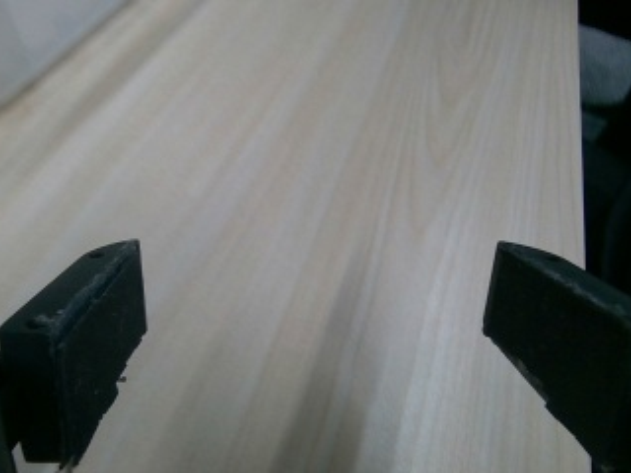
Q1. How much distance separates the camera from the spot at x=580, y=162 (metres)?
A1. About 0.217 metres

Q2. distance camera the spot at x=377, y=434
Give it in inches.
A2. About 5.1 inches

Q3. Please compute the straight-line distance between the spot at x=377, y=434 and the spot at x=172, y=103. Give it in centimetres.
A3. About 15.1 centimetres

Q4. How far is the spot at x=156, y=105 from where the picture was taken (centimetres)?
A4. About 17.8 centimetres

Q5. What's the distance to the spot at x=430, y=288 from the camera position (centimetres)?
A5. About 16.0 centimetres

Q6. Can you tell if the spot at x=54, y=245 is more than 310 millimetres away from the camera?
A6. No

